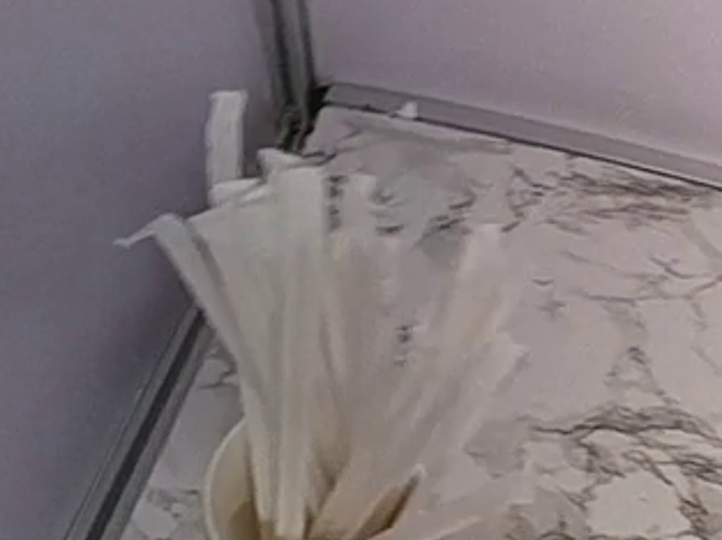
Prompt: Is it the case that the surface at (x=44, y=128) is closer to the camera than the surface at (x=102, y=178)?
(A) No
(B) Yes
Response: B

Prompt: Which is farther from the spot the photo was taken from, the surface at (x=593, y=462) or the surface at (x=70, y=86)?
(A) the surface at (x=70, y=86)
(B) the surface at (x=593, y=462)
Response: B

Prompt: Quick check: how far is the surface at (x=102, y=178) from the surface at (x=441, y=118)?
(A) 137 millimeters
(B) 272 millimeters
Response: B

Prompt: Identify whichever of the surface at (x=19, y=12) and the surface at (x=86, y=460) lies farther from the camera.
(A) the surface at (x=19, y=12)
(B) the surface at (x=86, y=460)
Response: B

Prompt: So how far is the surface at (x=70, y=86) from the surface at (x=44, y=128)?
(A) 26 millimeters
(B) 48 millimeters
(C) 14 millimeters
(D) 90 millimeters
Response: A

